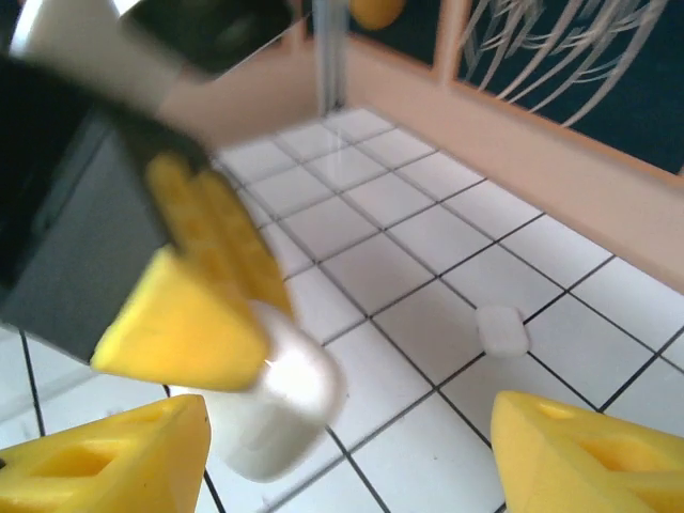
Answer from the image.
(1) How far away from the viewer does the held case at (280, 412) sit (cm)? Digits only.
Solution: 10.7
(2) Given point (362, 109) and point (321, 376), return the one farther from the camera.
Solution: point (362, 109)
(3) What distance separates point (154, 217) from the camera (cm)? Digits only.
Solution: 9.5
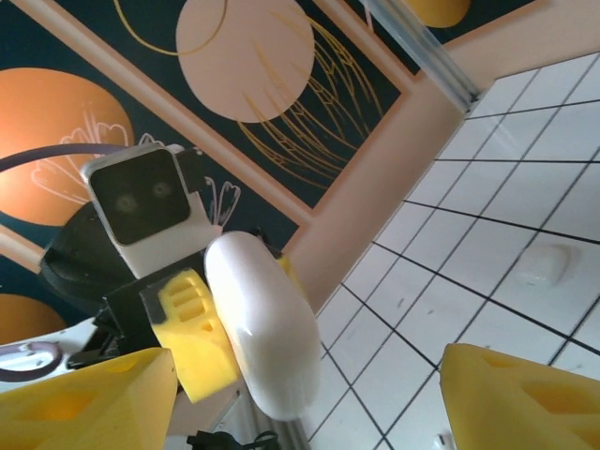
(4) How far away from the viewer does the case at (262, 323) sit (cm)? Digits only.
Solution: 9.9
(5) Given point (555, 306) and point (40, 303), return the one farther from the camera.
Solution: point (40, 303)
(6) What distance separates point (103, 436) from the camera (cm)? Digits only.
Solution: 6.2
